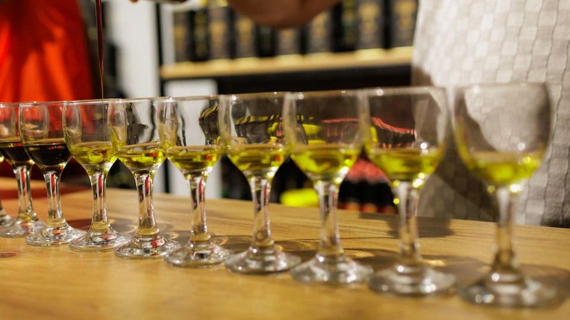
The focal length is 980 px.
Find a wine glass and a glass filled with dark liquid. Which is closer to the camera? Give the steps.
Wine glass: at (504, 167), depth: about 60.0 cm
Glass filled with dark liquid: at (49, 163), depth: about 79.9 cm
Compare the depths: 60.0 < 79.9
Answer: wine glass
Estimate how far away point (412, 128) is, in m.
0.626
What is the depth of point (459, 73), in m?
0.969
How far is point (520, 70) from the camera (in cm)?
91.8
